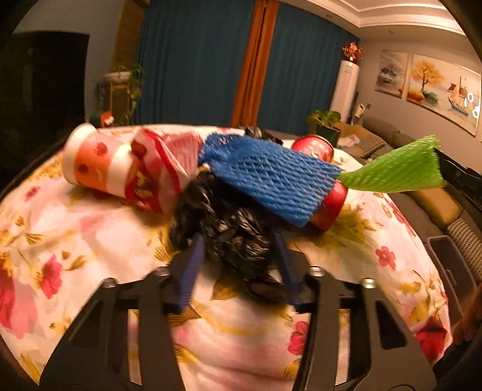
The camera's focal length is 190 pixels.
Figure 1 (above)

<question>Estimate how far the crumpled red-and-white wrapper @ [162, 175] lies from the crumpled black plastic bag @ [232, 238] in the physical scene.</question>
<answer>~3.3 inches</answer>
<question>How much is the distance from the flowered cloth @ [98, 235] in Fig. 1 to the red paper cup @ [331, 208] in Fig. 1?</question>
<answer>roughly 8.4 inches</answer>
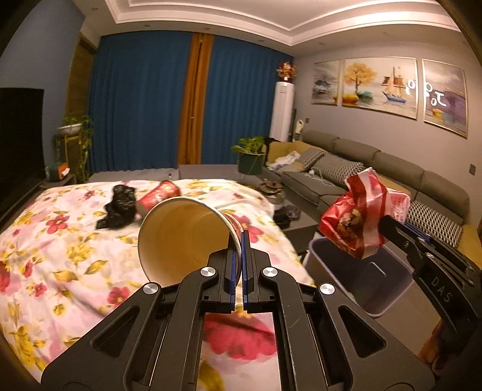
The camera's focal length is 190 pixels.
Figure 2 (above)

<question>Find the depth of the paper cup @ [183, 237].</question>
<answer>The paper cup @ [183, 237] sits about 5.6 inches away.</answer>
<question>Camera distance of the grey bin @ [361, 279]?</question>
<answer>Roughly 15.4 inches.</answer>
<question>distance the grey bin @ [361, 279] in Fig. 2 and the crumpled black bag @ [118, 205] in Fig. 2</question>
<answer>About 24.7 inches, straight-line.</answer>
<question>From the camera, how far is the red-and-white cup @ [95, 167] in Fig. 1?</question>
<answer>Close to 5.6 inches.</answer>
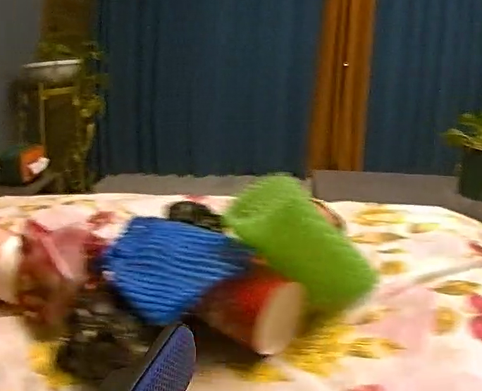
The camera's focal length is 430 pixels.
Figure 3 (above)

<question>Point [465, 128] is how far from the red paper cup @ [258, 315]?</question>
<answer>Straight line: 46.9 inches.</answer>
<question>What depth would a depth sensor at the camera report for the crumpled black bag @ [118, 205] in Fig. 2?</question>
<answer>11.7 inches, roughly.</answer>
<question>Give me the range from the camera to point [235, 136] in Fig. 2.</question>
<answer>It's about 123.9 inches away.</answer>
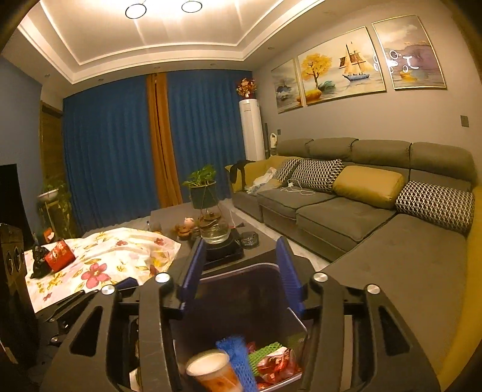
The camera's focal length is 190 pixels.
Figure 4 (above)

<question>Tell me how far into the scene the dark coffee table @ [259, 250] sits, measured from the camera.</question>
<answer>34.6 inches or so.</answer>
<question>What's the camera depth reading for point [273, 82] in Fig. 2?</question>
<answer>Its depth is about 117.8 inches.</answer>
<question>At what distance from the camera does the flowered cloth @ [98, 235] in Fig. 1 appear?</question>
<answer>Maybe 5.0 inches.</answer>
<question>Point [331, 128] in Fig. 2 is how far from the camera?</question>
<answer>Roughly 96.9 inches.</answer>
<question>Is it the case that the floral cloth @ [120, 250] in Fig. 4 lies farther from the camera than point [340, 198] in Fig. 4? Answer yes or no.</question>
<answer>no</answer>
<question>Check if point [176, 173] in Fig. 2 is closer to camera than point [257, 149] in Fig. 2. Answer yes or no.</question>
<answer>no</answer>
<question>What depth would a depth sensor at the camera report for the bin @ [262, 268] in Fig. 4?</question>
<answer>I'd say 12.9 inches.</answer>
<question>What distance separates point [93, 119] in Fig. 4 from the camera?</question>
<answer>Roughly 85.3 inches from the viewpoint.</answer>
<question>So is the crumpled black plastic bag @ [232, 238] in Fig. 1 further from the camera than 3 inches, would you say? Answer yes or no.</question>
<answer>yes</answer>
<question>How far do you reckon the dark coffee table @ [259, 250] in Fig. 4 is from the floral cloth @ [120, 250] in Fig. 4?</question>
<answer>~25.8 inches</answer>
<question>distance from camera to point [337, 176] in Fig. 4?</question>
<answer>It's roughly 61.4 inches from the lens.</answer>
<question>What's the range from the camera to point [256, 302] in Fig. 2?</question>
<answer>I'd say 2.5 inches.</answer>
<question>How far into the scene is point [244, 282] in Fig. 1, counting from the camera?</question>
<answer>Depth: 5.2 inches.</answer>
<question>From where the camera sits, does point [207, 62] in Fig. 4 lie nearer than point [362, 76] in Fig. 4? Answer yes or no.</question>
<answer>no</answer>
